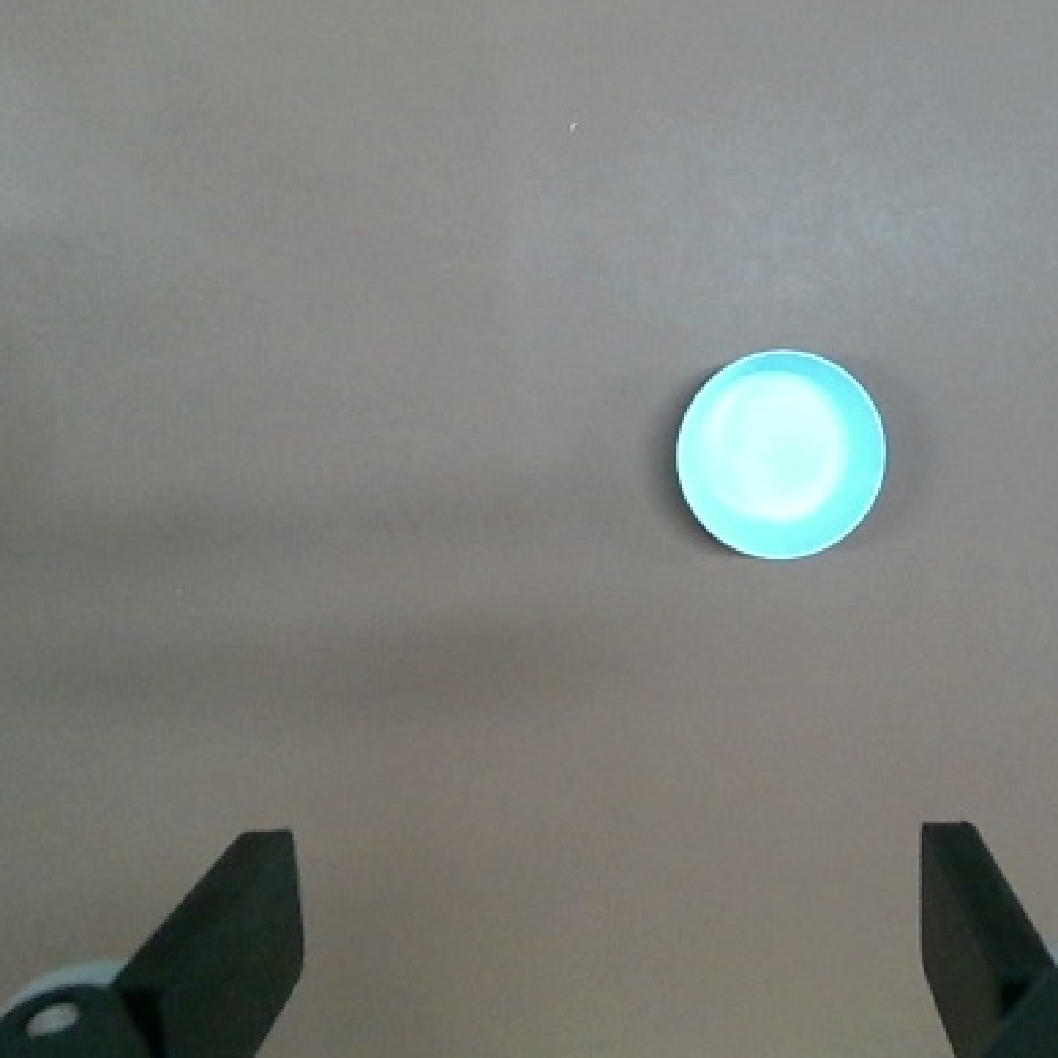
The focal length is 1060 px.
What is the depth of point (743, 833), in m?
0.680
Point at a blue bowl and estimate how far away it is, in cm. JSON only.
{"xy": [778, 456], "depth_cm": 64.5}
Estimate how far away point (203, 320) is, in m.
0.631
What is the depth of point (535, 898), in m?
0.681
